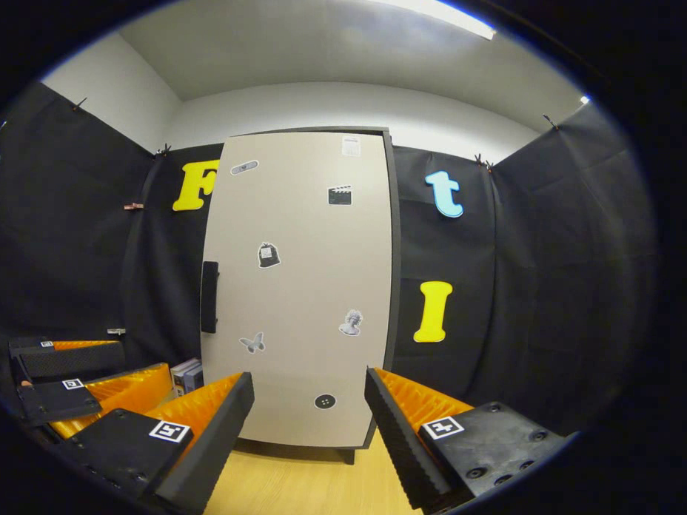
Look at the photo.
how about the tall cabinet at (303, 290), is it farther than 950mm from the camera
No
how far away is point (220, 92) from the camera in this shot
1151mm
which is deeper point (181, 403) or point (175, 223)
Point (175, 223)
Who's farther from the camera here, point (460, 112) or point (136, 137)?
Point (460, 112)
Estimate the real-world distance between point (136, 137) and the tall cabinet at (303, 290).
1443mm
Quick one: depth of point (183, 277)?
801mm
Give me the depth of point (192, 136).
1055mm
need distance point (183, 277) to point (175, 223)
285mm
